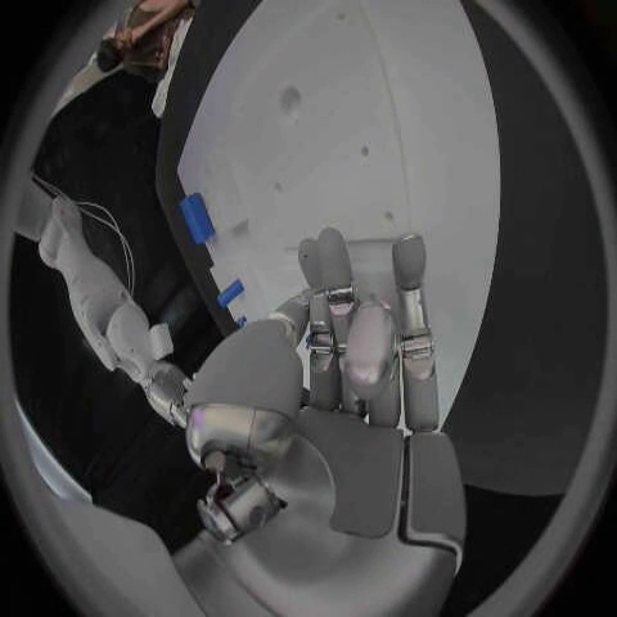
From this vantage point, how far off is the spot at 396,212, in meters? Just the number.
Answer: 0.08
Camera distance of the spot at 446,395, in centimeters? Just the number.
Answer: 12
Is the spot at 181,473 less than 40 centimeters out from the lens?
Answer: no
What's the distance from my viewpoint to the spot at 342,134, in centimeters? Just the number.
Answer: 8
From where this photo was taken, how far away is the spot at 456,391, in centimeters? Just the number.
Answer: 12
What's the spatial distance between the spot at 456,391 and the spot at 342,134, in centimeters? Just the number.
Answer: 18
